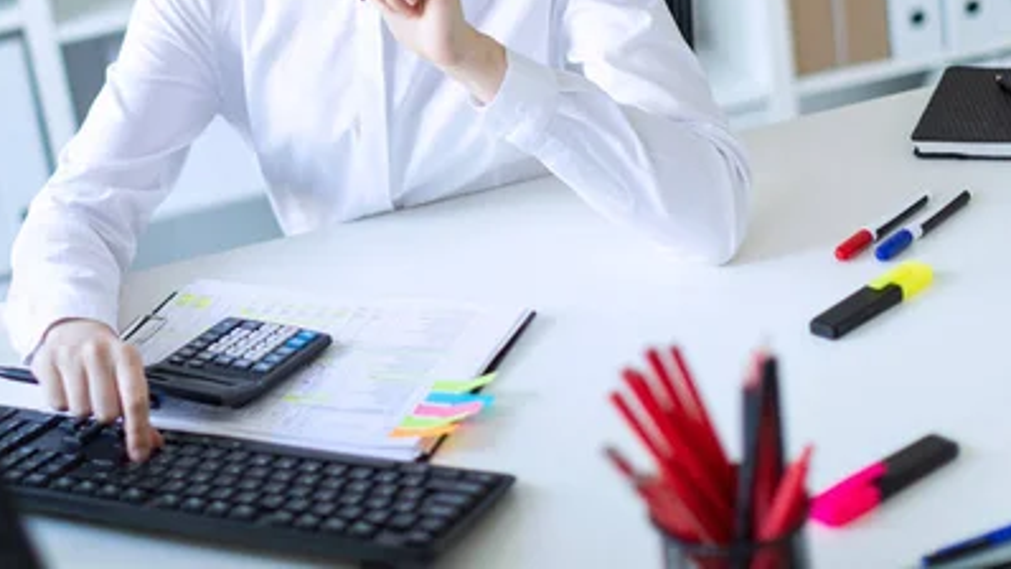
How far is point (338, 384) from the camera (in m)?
1.342
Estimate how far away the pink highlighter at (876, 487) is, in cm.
108.4
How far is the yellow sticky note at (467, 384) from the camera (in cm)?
128.2
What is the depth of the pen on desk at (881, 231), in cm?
145.0
